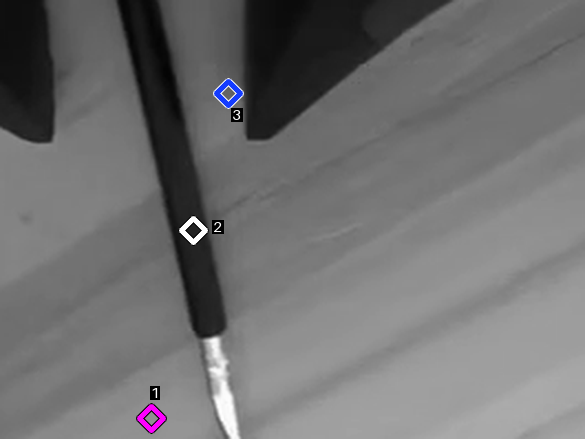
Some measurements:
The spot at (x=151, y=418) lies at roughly 3.9 in from the camera.
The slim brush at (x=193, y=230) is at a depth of 3.5 in.
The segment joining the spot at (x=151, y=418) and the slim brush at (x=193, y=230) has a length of 1.2 in.
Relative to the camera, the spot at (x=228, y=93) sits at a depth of 3.4 in.
